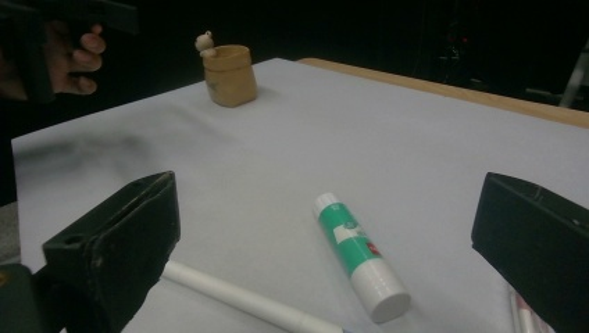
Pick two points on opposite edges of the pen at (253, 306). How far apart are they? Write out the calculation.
Actual size ≈ 1.2 cm
Edge pixels: (251, 314), (259, 294)
Size in the image = √((259 − 251)² + (314 − 294)²) = 22 px
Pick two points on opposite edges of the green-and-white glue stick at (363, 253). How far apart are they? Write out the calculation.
Actual size ≈ 2.3 cm
Edge pixels: (343, 265), (375, 246)
Size in the image = √((375 − 343)² + (265 − 246)²) = 37 px
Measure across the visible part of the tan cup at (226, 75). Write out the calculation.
Actual size ≈ 7.0 cm
Edge pixels: (206, 80), (251, 71)
Size in the image = √((251 − 206)² + (80 − 71)²) = 46 px
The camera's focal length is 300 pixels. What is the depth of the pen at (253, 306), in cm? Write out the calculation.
Distance = focal length × actual size / size in the image = 300 × 1.2 / 22 = 16.4 cm
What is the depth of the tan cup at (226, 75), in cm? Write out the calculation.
Distance = focal length × actual size / size in the image = 300 × 7.0 / 46 = 45.7 cm
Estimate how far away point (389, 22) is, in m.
1.54
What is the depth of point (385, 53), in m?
1.62
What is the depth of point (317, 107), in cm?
44.0
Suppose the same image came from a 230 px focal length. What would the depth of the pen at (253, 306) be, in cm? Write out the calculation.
Distance = focal length × actual size / size in the image = 230 × 1.2 / 22 = 12.5 cm
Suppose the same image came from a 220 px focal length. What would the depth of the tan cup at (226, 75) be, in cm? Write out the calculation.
Distance = focal length × actual size / size in the image = 220 × 7.0 / 46 = 33.5 cm
